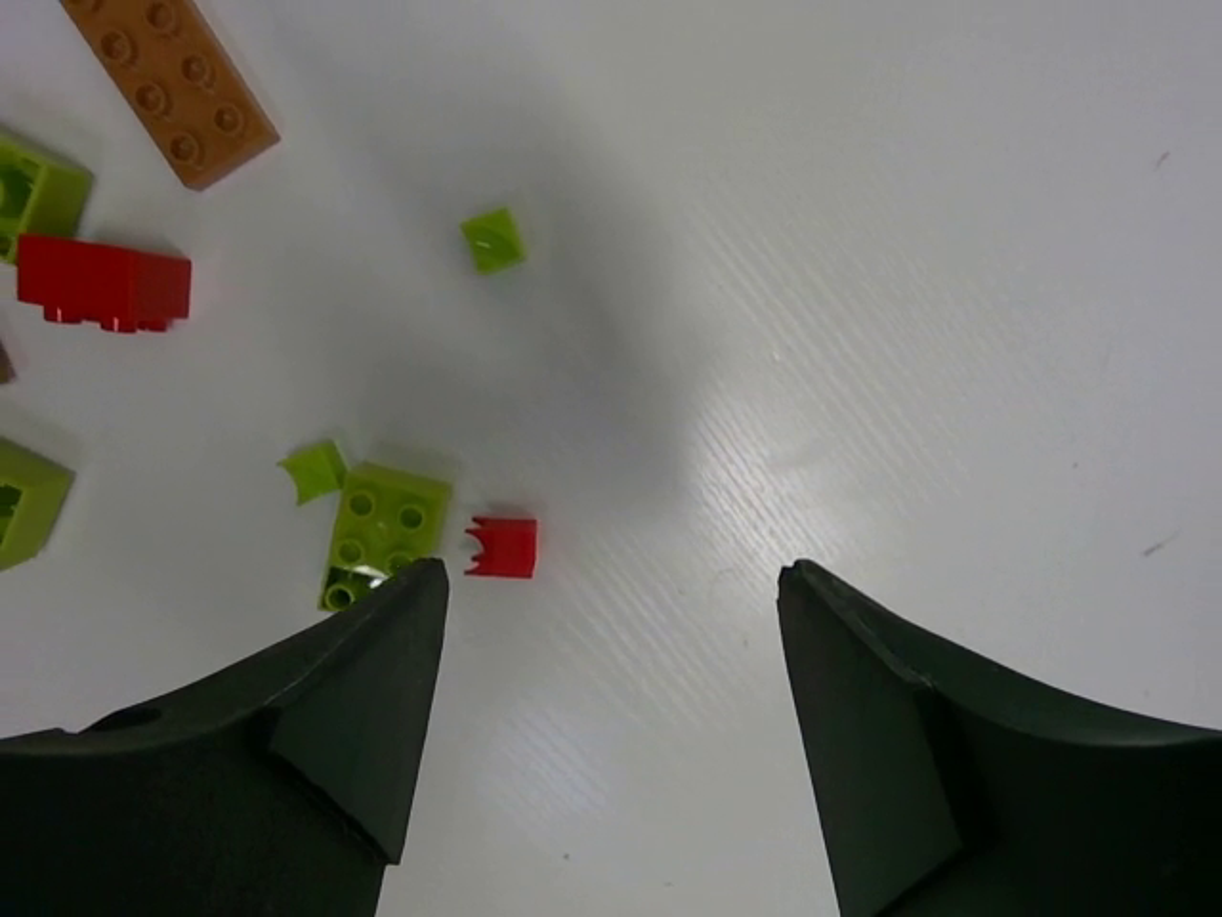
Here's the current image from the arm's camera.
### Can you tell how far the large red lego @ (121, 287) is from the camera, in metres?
The range from the camera to the large red lego @ (121, 287) is 0.210 metres.

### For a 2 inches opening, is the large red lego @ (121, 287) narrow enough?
Yes

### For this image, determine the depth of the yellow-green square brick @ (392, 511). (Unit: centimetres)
The distance from the camera to the yellow-green square brick @ (392, 511) is 23.7 centimetres.

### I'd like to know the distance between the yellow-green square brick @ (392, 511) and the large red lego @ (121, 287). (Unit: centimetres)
Taking depth into account, the yellow-green square brick @ (392, 511) and the large red lego @ (121, 287) are 9.8 centimetres apart.

